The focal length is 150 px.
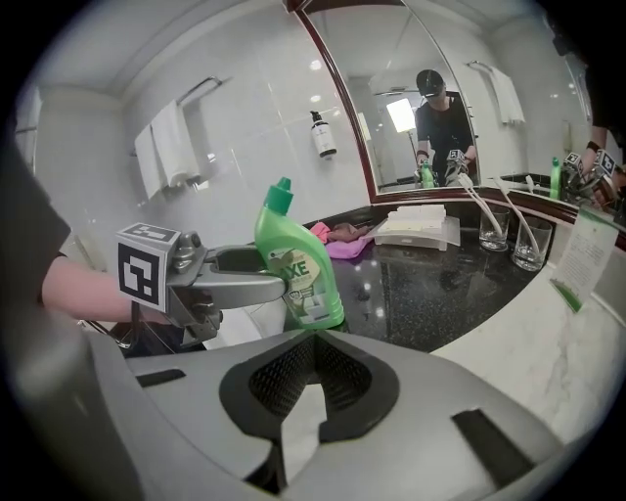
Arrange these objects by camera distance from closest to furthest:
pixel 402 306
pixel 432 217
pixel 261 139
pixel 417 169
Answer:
1. pixel 402 306
2. pixel 432 217
3. pixel 417 169
4. pixel 261 139

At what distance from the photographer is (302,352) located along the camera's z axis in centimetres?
8.8

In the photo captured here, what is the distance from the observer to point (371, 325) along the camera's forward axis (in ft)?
0.728

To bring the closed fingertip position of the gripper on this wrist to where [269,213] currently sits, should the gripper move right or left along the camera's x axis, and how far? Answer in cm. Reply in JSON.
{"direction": "left", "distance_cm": 4.6}

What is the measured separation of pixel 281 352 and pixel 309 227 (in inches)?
22.02

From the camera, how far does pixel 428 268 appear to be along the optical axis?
0.278 metres

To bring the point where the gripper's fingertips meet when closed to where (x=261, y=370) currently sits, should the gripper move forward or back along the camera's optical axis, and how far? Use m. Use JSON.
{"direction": "back", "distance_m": 0.051}

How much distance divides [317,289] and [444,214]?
0.441 m

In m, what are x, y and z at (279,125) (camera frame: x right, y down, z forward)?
(-0.135, -0.482, 0.455)

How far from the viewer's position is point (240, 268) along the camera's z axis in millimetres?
192

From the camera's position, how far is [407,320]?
20.3 centimetres

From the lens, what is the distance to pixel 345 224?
0.577m

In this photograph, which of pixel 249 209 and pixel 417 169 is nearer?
pixel 417 169

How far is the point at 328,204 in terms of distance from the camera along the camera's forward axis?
0.580 meters

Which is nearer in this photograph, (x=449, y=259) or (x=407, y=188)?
(x=449, y=259)

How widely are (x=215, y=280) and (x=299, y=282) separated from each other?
102 mm

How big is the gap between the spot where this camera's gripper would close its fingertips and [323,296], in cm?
9.7

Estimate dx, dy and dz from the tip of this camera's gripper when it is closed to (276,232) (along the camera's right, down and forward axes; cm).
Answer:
(-3.8, -7.6, 6.1)

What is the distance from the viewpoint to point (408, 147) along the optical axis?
0.431 metres

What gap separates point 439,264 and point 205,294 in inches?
16.24

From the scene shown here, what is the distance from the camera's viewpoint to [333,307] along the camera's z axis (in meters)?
0.214

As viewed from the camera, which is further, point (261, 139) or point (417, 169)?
point (261, 139)

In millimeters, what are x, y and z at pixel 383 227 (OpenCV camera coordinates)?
(215, -76, 432)

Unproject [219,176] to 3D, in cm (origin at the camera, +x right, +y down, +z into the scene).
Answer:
(-40.2, -31.8, 52.1)

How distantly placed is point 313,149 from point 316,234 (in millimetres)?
330

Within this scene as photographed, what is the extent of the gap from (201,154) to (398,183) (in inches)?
32.23

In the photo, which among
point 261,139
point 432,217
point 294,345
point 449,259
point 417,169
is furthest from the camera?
point 261,139
